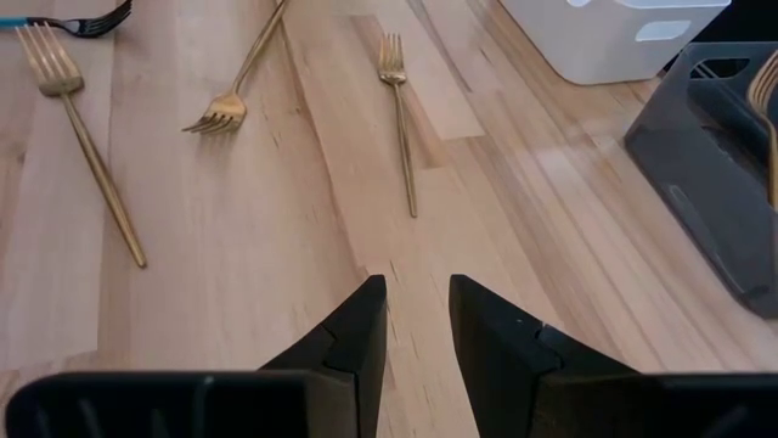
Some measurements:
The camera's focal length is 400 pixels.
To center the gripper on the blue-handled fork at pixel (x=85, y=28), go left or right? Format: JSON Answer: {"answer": "left"}
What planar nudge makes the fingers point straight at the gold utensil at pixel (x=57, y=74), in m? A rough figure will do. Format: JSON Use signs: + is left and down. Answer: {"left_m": 0.24, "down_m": -0.05}
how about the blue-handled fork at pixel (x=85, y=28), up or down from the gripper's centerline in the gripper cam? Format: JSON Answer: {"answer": "up"}
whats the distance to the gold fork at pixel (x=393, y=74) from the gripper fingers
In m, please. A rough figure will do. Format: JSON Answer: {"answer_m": 0.28}
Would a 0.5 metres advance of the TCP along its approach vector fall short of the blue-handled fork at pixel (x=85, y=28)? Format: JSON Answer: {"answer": false}
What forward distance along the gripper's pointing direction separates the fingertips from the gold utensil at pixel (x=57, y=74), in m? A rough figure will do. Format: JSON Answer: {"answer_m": 0.20}
